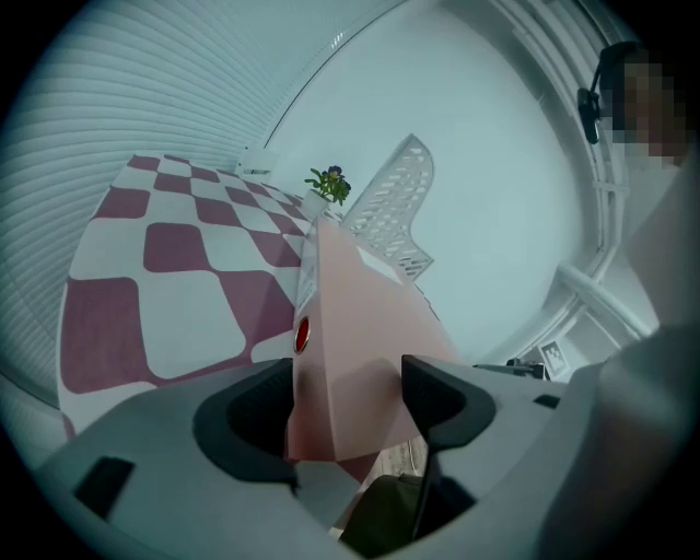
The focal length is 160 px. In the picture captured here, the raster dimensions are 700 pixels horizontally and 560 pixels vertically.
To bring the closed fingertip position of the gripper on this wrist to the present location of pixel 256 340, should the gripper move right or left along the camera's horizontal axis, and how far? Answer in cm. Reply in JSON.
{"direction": "left", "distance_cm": 8.7}

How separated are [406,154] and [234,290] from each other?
0.387 metres

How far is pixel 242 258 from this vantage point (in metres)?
0.180

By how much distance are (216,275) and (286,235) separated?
0.169 meters

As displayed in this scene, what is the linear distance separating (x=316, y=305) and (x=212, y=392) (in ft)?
0.249

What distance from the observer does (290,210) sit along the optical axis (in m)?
0.400

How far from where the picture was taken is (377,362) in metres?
0.099

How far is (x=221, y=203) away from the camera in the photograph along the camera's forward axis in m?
0.228

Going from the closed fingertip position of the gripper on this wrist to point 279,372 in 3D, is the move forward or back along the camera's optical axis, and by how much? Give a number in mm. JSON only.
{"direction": "back", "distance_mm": 43}

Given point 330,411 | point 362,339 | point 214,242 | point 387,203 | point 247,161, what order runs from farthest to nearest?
point 247,161, point 387,203, point 214,242, point 362,339, point 330,411

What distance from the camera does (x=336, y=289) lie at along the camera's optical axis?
0.401 ft

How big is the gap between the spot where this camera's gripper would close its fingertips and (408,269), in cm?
40.8

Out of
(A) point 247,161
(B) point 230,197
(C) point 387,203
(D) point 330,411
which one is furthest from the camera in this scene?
(A) point 247,161

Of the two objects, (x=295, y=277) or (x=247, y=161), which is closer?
(x=295, y=277)

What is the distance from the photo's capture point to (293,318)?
16.6 centimetres

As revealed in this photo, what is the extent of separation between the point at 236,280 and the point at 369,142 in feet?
3.430

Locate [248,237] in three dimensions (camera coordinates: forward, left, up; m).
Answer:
(0.215, 0.148, 0.060)

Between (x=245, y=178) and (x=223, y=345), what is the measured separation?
483 mm

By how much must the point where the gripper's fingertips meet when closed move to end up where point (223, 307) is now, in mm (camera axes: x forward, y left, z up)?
(13, 119, 28)

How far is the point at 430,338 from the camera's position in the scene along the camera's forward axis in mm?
143

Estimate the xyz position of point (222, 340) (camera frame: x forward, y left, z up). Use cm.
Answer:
(10.4, 9.8, -4.7)

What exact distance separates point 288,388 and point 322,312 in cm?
4.9

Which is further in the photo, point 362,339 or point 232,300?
point 232,300

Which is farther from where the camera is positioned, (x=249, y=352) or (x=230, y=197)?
(x=230, y=197)

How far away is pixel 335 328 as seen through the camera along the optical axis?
0.101m

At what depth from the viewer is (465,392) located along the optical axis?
46 mm

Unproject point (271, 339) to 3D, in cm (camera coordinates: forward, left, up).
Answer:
(13.3, 6.9, -5.3)
